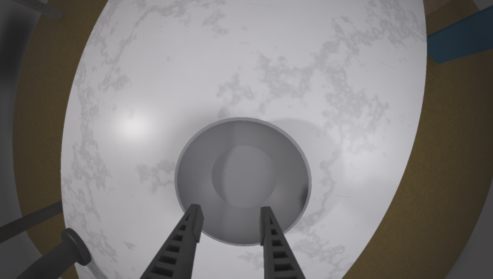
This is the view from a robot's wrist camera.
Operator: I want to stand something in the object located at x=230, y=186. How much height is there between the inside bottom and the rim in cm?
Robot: Approx. 3.4 cm.
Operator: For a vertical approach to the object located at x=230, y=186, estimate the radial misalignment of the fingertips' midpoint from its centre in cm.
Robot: Approx. 0.4 cm.
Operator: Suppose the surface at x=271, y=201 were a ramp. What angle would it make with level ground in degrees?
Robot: Approx. 40°.
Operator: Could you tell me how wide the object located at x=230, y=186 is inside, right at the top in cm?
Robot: Approx. 11.6 cm.
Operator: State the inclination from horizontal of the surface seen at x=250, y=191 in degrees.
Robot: Approx. 0°.
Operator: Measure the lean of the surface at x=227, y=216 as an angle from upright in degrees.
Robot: Approx. 45°.
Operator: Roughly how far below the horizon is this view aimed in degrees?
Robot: Approx. 84°.
